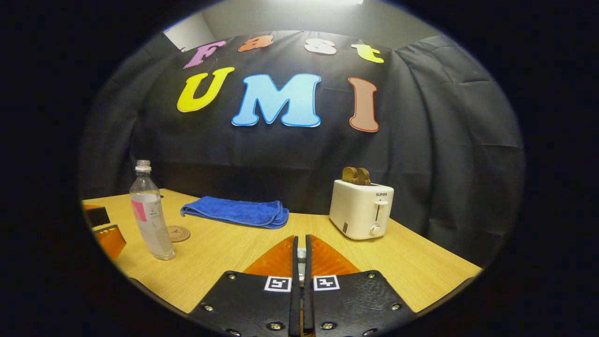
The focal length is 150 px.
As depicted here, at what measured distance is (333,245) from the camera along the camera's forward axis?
0.315 metres

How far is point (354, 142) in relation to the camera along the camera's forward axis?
56.0cm

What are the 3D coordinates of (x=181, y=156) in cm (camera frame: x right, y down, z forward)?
(-54.6, -8.2, 52.8)

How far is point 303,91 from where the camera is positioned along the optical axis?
21.45 inches

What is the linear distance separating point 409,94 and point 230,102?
0.894 meters

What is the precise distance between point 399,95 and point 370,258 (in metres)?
0.820

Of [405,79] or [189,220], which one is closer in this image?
[189,220]

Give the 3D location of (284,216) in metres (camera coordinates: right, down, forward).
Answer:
(-0.051, 0.163, 0.466)

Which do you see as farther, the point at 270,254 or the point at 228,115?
the point at 228,115

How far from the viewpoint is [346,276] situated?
0.202ft

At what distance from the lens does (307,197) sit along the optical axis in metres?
0.560

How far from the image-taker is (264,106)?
0.537 m

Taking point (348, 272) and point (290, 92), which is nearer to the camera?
point (348, 272)

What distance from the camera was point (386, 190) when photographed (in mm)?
325

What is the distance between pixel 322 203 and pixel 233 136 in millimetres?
459

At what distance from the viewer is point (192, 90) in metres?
0.503

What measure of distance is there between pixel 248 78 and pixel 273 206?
648mm
